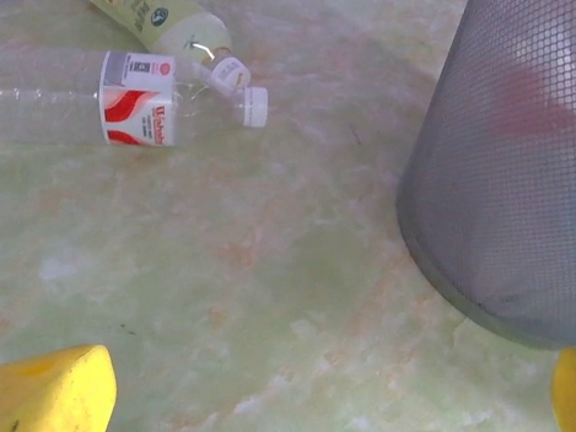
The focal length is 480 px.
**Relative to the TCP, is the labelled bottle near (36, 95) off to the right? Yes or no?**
No.

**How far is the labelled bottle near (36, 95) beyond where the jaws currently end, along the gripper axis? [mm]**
About 244 millimeters.

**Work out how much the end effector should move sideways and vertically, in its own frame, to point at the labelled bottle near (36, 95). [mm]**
204 millimeters left / 30 millimeters down.

